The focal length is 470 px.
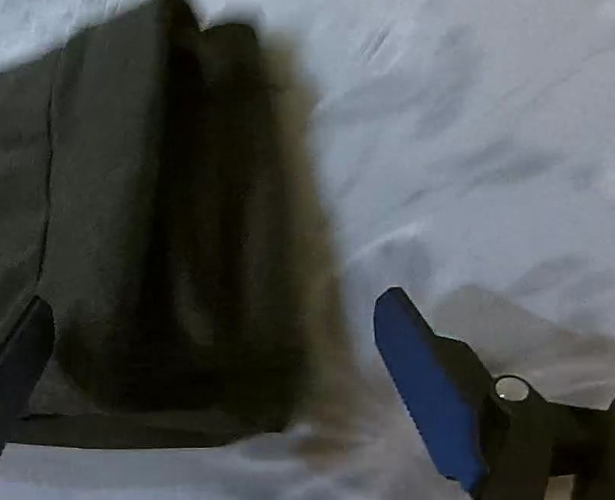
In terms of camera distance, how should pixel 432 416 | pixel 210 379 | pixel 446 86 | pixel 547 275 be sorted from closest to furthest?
pixel 432 416
pixel 210 379
pixel 547 275
pixel 446 86

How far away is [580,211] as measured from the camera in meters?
0.157

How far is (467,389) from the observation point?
0.081 metres

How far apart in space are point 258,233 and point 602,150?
141mm

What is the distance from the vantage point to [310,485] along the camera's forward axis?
137mm

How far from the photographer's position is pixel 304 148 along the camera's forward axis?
0.614ft

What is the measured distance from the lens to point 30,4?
28.7 cm

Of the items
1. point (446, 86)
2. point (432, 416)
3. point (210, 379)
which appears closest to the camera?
point (432, 416)

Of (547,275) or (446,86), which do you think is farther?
(446,86)

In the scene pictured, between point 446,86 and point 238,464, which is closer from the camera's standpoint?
point 238,464

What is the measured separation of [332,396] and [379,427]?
0.061 ft

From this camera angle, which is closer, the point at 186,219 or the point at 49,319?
the point at 49,319

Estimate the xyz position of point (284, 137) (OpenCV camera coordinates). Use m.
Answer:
(-0.009, -0.046, 0.191)

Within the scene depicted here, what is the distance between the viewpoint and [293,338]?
6.00 inches

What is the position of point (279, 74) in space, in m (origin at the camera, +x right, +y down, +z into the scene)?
(-0.011, -0.079, 0.205)

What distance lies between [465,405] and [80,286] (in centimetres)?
9.7

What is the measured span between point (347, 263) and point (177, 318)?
65 mm

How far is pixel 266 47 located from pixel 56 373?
17.4cm

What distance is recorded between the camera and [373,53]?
0.202m

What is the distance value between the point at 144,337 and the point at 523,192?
13.7cm

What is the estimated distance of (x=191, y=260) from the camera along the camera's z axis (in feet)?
0.434

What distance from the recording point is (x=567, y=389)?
0.134m

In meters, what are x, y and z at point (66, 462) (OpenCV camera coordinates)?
(-0.083, 0.083, 0.147)
